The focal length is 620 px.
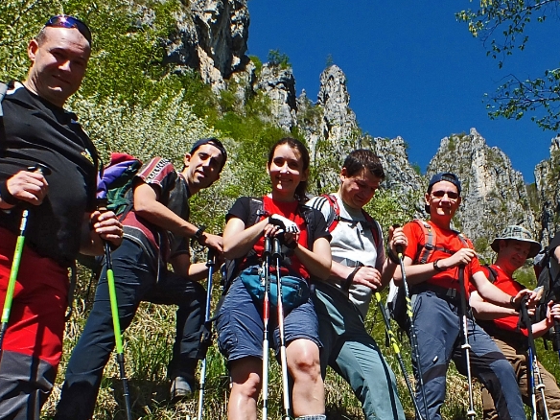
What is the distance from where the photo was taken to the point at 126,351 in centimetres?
667

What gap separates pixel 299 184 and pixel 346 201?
492 mm

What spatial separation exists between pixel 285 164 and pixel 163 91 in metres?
23.3

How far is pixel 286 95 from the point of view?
83307 millimetres

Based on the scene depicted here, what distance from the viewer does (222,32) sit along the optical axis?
7641cm

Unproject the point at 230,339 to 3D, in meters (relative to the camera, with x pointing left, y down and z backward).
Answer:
(0.32, 0.88, -4.25)

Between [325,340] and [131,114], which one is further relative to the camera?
[131,114]

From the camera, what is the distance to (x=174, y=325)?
816 centimetres

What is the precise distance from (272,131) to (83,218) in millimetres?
44577

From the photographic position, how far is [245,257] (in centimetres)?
478

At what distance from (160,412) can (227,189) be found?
12.6m

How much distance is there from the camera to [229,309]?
14.6ft

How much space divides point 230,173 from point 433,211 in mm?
14652

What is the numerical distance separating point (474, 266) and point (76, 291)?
17.8 feet

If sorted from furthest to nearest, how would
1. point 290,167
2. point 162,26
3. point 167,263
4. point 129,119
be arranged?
1. point 162,26
2. point 129,119
3. point 167,263
4. point 290,167

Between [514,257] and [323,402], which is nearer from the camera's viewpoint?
[323,402]

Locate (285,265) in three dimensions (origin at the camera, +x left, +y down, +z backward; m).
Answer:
(-0.05, 0.43, -4.81)

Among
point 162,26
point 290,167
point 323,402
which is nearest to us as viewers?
point 323,402

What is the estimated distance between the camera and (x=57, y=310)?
12.1ft

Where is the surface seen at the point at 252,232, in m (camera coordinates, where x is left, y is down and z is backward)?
(0.17, 0.17, -4.55)

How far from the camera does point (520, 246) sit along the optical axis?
20.9ft

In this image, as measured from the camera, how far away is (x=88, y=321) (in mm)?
4854
